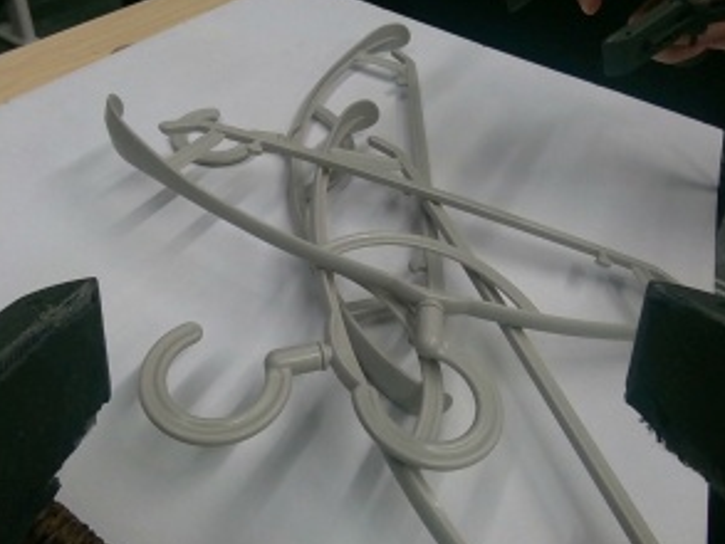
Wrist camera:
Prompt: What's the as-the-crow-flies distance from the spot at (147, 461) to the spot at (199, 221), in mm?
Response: Best guess: 157 millimeters.

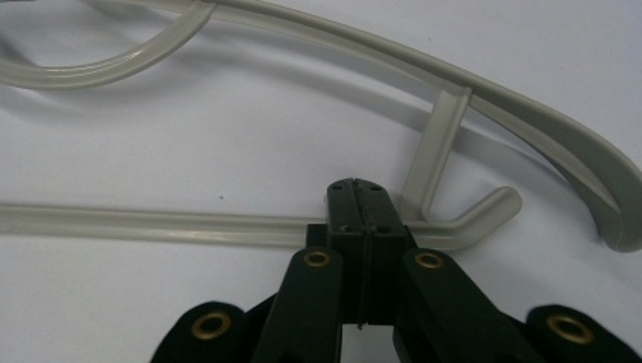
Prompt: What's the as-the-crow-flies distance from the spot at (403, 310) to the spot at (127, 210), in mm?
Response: Best guess: 106 millimeters.

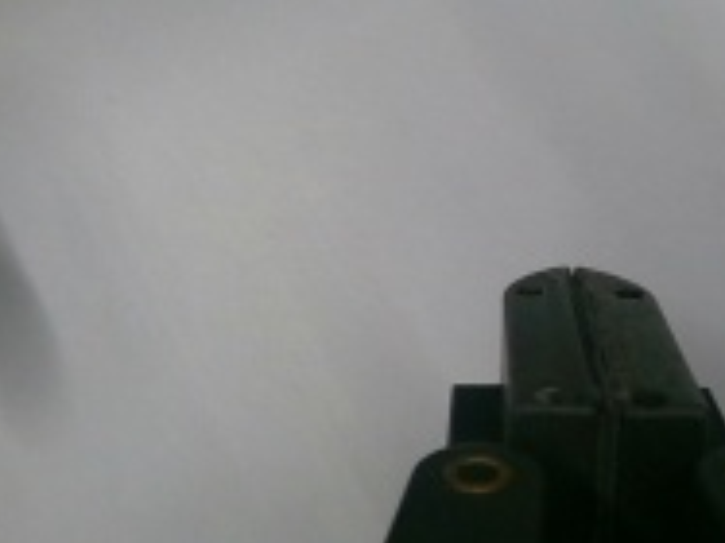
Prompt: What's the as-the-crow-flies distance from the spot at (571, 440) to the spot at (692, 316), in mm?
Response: Best guess: 91 millimeters.

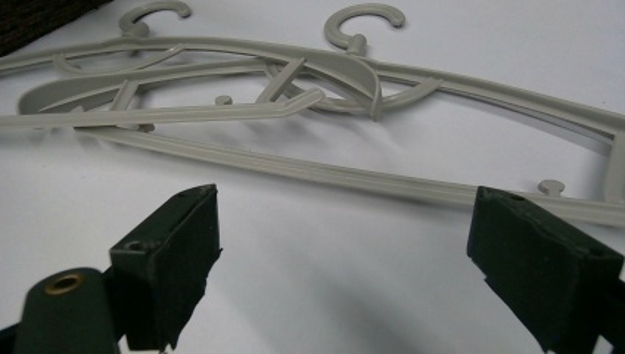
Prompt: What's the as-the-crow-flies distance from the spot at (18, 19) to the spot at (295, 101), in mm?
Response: Best guess: 303 millimeters.

